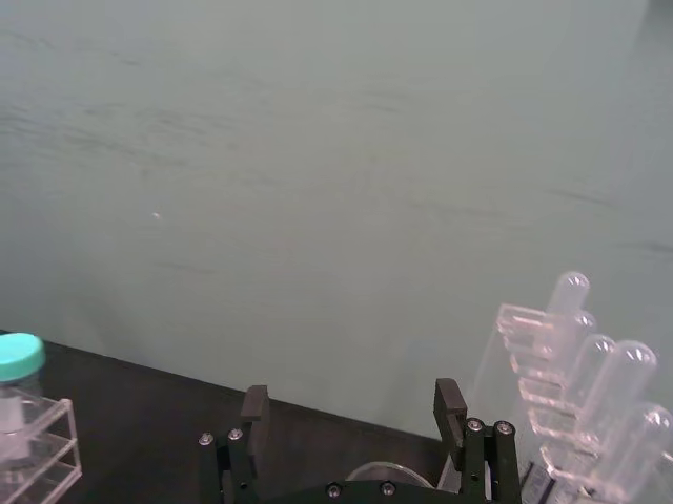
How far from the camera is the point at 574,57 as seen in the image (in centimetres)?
49.6

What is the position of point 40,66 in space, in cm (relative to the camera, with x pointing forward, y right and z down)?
(62.4, -44.8, -28.4)

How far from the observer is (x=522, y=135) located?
1.758 ft

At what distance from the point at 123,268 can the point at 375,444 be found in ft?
1.860

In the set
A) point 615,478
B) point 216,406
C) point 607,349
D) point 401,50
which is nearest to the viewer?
point 615,478

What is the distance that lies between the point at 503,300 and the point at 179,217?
0.529 meters

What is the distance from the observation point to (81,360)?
43.7 centimetres

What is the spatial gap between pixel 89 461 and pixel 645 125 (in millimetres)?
692

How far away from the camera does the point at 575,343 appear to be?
0.203m

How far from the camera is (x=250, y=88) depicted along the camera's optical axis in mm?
577

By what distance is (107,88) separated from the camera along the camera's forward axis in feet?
2.025

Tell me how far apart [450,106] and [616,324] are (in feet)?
1.330

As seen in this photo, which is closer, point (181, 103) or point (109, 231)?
point (181, 103)

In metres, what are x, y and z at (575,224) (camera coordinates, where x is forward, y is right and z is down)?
(0.562, 0.329, -0.040)

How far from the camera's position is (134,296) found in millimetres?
758

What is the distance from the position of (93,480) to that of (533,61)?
62.6cm

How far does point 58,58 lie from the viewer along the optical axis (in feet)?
2.014

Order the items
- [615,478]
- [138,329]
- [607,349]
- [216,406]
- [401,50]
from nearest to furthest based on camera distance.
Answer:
[615,478]
[607,349]
[216,406]
[401,50]
[138,329]

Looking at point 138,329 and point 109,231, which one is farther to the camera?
point 138,329

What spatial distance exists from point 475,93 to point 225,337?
22.52 inches

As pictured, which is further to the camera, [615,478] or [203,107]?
[203,107]

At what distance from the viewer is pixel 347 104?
56.0 centimetres

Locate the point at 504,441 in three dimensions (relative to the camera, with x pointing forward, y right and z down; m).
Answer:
(0.125, 0.052, 0.058)
